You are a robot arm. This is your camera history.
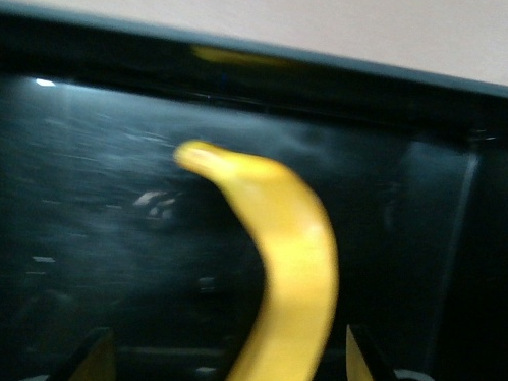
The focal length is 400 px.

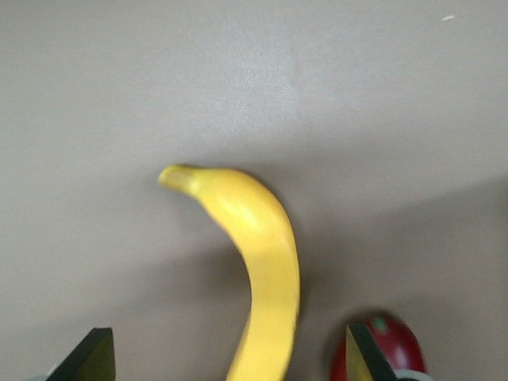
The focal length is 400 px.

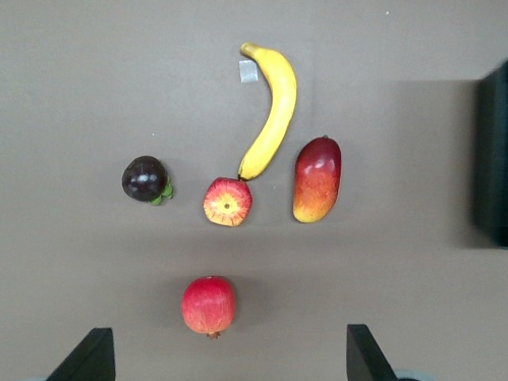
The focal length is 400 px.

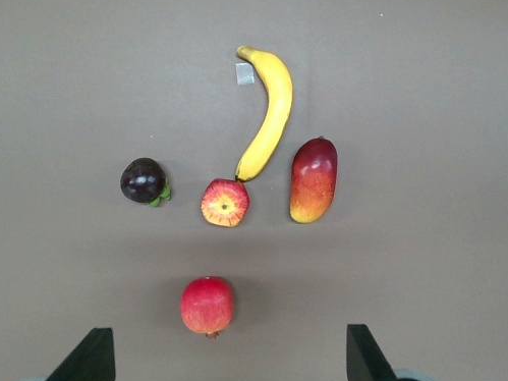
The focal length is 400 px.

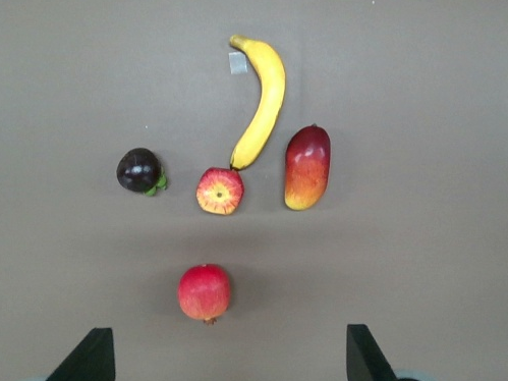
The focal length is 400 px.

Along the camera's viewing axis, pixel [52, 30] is 558 mm out.
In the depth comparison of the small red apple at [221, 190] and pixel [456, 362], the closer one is the small red apple at [221, 190].
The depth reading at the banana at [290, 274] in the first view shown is 207 mm.
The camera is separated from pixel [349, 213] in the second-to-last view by 595 mm.
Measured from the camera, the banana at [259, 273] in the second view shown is 244 mm away.
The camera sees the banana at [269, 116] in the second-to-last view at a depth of 546 mm.
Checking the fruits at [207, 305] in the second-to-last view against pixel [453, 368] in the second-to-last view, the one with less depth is the fruits at [207, 305] in the second-to-last view.
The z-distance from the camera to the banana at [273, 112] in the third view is 538 mm.
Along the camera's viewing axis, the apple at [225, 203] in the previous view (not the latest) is 531 mm out.
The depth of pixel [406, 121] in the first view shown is 228 mm.
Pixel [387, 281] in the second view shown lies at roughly 278 mm from the camera.
